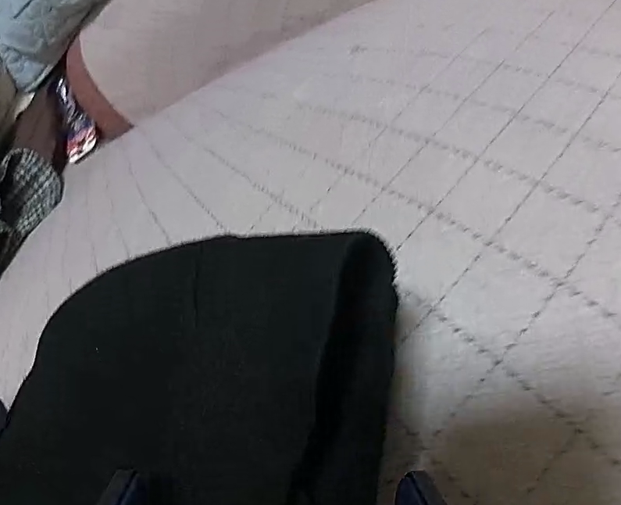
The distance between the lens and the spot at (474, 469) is 11.9 cm.
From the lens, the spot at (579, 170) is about 16.9 cm away.
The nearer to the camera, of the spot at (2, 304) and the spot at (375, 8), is the spot at (375, 8).
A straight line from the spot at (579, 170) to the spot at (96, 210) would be 45.9 cm long.
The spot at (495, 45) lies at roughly 26.2 cm from the camera.
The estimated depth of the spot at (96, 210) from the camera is 48.4 cm.
